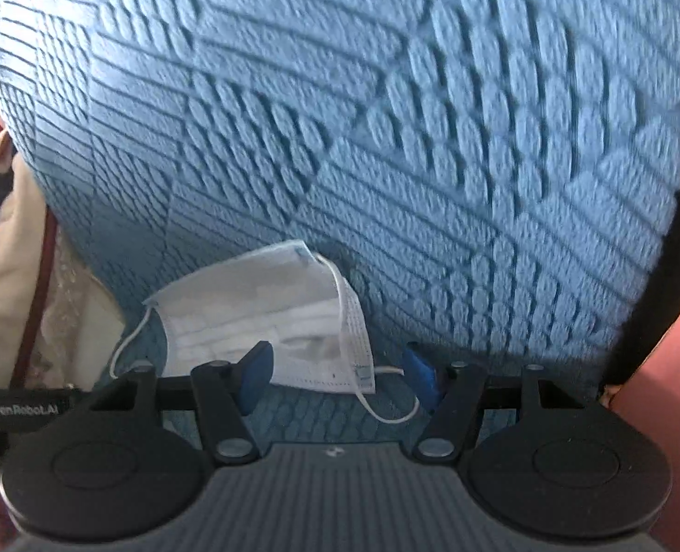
Operator: What distance separates the spot at pixel (x=128, y=282) from the camera?
Robot: 23.2 centimeters
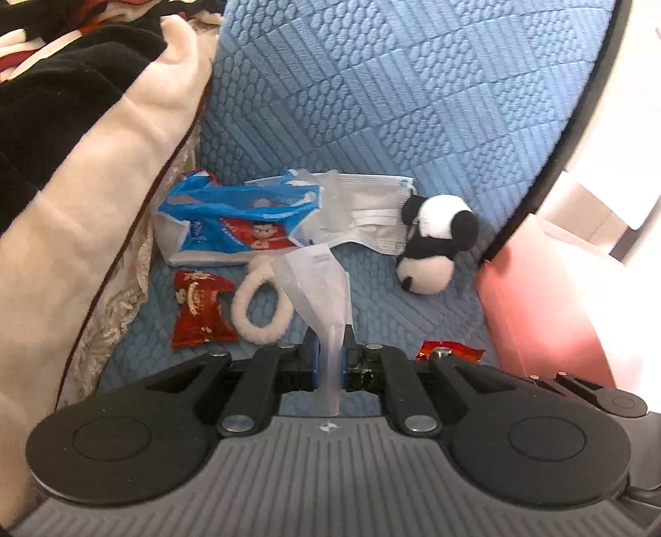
Operator: What distance separates the spot at pixel (x=434, y=102) from the camera?
Robot: 25.5 centimeters
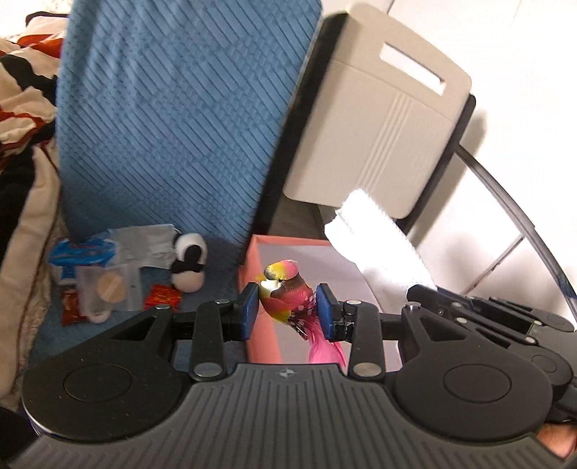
Operator: What distance separates the spot at pixel (x=233, y=46) from the camera?
Robot: 28.9 centimeters
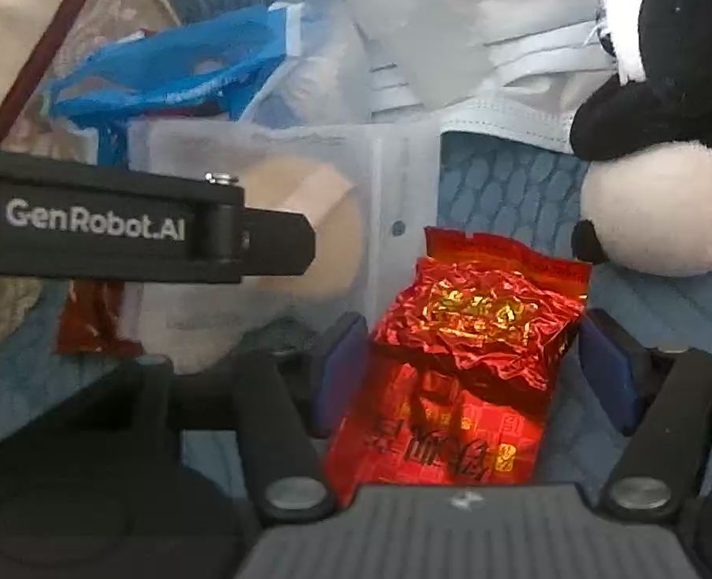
Operator: What distance separates the spot at pixel (x=408, y=367) from the camera?
Robot: 14.3 centimeters
